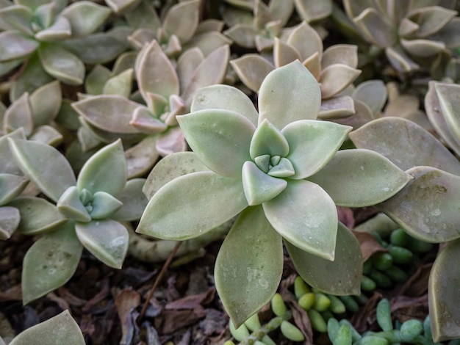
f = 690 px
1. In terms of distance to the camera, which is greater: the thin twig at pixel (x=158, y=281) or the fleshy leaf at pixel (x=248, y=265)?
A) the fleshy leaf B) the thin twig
B)
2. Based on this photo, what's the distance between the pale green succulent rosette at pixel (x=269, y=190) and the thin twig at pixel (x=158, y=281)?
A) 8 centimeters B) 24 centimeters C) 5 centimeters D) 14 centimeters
A)
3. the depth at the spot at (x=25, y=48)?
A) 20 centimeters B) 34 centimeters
B)
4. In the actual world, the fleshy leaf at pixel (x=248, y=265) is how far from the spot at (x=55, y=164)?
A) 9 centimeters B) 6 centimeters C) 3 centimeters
A)
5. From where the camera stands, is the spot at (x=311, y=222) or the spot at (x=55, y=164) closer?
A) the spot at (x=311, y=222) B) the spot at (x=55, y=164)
A)
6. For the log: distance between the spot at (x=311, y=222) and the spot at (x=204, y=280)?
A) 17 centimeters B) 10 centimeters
B)
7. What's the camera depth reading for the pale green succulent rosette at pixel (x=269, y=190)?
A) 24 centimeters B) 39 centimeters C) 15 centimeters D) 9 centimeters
A)
